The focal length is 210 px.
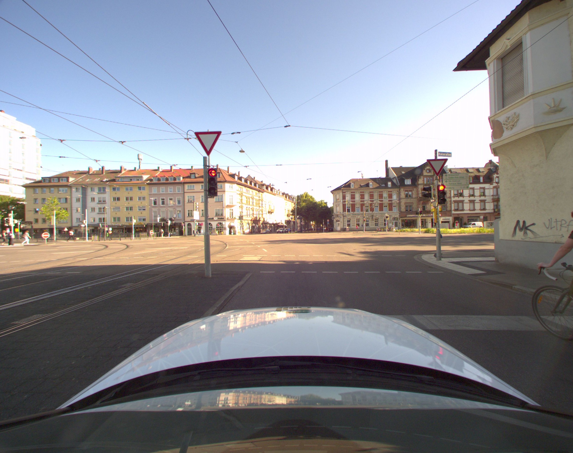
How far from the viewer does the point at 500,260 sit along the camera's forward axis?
24.6 ft

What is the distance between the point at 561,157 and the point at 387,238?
1604 centimetres

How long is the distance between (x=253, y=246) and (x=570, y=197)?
14895mm

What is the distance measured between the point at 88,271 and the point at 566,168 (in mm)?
14907

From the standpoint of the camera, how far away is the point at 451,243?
16021mm

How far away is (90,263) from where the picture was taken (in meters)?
9.48

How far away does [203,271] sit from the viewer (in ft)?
23.1

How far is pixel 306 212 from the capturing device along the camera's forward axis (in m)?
68.6

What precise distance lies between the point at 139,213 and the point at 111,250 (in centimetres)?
5222

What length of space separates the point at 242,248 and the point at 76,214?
233ft

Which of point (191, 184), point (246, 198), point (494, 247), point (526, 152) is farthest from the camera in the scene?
point (246, 198)

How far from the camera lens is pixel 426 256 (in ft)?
32.9

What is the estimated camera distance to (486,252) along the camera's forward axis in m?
10.3

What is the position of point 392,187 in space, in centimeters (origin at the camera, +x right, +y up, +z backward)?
(2715, 999, -5715)

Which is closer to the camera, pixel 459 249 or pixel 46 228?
pixel 459 249

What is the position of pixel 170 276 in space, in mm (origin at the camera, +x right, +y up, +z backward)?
(-3570, -1504, -6355)

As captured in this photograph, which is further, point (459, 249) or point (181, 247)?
point (181, 247)

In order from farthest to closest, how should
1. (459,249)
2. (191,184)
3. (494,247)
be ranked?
(191,184), (459,249), (494,247)

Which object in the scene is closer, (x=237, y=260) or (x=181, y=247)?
(x=237, y=260)

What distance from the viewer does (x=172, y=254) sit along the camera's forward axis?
1207 cm

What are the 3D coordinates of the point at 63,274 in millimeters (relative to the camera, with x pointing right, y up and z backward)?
(-7511, -1608, -7111)

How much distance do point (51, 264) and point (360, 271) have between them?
12924 mm

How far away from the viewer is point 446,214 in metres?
56.9
